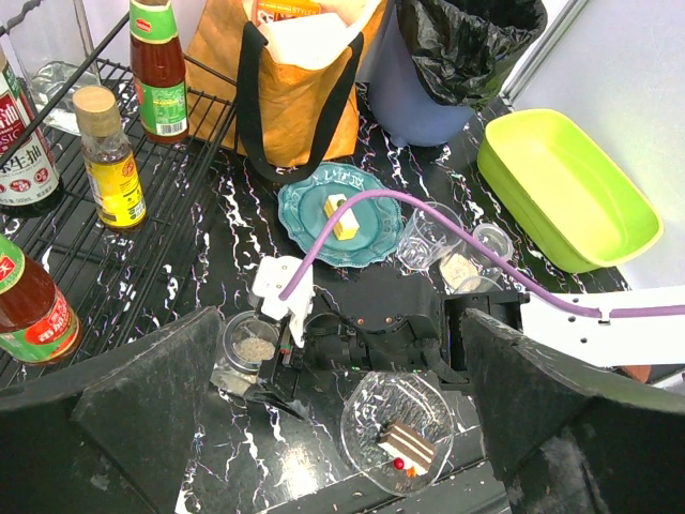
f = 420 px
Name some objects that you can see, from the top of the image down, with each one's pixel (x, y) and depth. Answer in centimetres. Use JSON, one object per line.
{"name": "red sauce bottle", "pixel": [157, 63], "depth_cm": 40.7}
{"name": "blue trash bin", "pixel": [398, 101], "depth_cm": 73.5}
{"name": "yellow label spice bottle", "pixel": [107, 152], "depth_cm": 33.5}
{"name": "teal glass plate", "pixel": [301, 207], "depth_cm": 67.2}
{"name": "green plastic basin", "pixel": [578, 207], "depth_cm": 87.2}
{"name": "yellow butter block", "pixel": [347, 227], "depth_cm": 63.3}
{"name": "clear plastic cup", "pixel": [424, 241], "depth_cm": 68.4}
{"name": "clear plastic cup", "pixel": [466, 269], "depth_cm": 64.6}
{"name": "black wire rack", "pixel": [122, 288], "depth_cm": 53.6}
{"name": "red sauce bottle", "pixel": [37, 326], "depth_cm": 29.0}
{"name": "clear glass bowl", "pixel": [380, 398], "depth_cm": 56.0}
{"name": "chocolate cake slice", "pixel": [399, 440], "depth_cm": 51.1}

